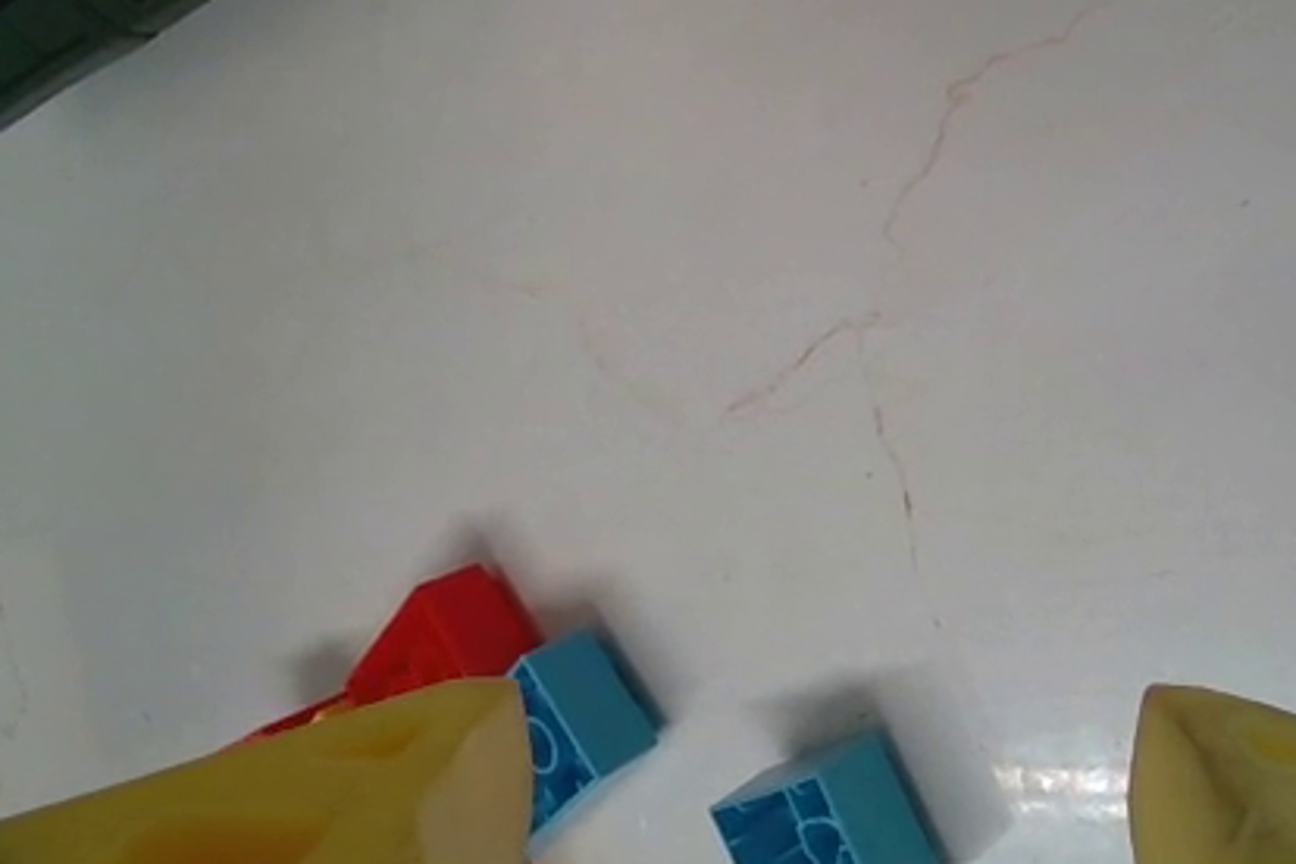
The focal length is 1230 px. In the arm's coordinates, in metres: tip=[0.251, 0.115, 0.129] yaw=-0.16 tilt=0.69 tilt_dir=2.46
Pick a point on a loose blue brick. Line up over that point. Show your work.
Loose blue brick: pixel (828, 849)
Going straight down, the gripper lands at: (1276, 441)
Offset right in the image ≈ -0.075 m
Offset up in the image ≈ -0.090 m
Image right, in the arm's axes = (cos(yaw), sin(yaw)) = (cos(-0.16), sin(-0.16)) = (0.987, -0.159)
Image up, in the arm's axes = (-sin(yaw), cos(yaw)) = (0.159, 0.987)
Move = offset right · image right + offset up · image up = -0.075 · (0.987, -0.159) + (-0.090) · (0.159, 0.987) = (-0.088, -0.077) m
Target = tip + move = (0.251, 0.115) + (-0.088, -0.077) = (0.163, 0.038) m
Length of the move = √((-0.088)² + (-0.077)²) = 0.117 m
Already lined up (within 0.02 m)? 0.117 ≥ 0.02, so no
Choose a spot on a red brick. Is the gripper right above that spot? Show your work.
Red brick: pixel (449, 633)
Going straight down, the gripper lands at: (1276, 441)
Offset right in the image ≈ -0.176 m
Offset up in the image ≈ -0.070 m
Image right, in the arm's axes = (cos(yaw), sin(yaw)) = (cos(-0.16), sin(-0.16)) = (0.987, -0.159)
Image up, in the arm's axes = (-sin(yaw), cos(yaw)) = (0.159, 0.987)
Move = offset right · image right + offset up · image up = -0.176 · (0.987, -0.159) + (-0.070) · (0.159, 0.987) = (-0.185, -0.041) m
Target = tip + move = (0.251, 0.115) + (-0.185, -0.041) = (0.066, 0.074) m
Length of the move = √((-0.185)² + (-0.041)²) = 0.189 m
Lined up (within 0.02 m)? 0.189 ≥ 0.02, so no
